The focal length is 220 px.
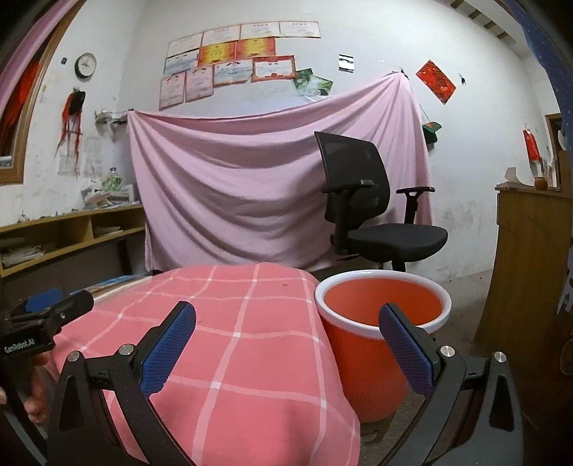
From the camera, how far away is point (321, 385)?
7.31 inches

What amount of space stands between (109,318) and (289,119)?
1.234m

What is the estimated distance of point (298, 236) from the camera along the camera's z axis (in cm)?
124.0

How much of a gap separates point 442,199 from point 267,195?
122.1 cm

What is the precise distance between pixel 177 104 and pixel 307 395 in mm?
1598

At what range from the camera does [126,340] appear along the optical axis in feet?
0.716

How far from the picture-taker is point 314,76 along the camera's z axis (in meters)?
1.116

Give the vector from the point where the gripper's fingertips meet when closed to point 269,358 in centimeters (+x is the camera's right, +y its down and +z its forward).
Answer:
(-1.7, 9.5, 8.7)

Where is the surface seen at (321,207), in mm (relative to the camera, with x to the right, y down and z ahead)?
(209, -181, 1219)

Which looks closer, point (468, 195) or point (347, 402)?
point (347, 402)

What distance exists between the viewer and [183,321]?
0.092m

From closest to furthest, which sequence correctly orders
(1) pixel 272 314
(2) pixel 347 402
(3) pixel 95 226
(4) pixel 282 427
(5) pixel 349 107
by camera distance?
(4) pixel 282 427 → (2) pixel 347 402 → (1) pixel 272 314 → (3) pixel 95 226 → (5) pixel 349 107

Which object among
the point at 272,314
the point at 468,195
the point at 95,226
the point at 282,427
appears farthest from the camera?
the point at 468,195

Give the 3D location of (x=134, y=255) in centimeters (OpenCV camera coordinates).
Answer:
(-107.4, 11.6, 131.0)

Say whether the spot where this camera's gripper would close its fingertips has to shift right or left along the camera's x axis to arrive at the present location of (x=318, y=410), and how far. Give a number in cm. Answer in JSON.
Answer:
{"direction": "right", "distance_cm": 3.1}

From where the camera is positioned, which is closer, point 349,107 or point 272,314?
point 272,314

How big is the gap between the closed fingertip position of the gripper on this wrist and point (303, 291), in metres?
0.279

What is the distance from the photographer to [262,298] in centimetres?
36.9

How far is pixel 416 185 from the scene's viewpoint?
120.5 centimetres

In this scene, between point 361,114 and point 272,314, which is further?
point 361,114

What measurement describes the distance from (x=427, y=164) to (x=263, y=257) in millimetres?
1178

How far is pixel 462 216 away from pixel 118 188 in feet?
7.962

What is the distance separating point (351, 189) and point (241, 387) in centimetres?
71.5

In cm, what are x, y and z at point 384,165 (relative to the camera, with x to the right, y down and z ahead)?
(60.1, -44.3, 116.6)

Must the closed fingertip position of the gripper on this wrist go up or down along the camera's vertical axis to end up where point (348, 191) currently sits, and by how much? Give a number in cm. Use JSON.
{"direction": "up", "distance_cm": 20.7}

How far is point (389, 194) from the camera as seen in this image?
1123 mm

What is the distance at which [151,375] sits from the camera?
0.189ft
